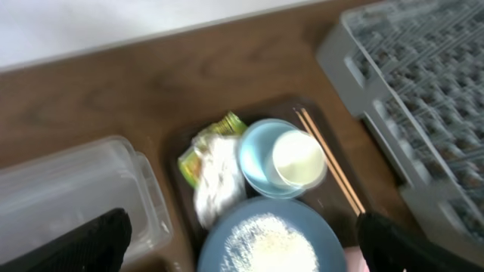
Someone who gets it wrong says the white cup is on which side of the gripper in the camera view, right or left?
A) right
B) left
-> B
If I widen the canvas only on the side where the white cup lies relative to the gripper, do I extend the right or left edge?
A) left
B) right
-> B
